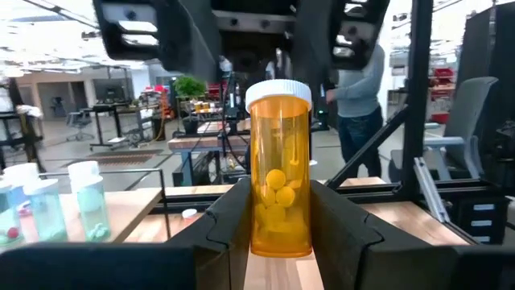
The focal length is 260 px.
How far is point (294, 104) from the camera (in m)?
0.10
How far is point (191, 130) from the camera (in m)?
1.89
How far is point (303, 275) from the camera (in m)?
0.41
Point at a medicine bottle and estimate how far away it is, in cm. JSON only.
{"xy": [42, 189], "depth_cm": 25.4}
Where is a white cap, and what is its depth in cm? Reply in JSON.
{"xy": [270, 88], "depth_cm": 9.8}
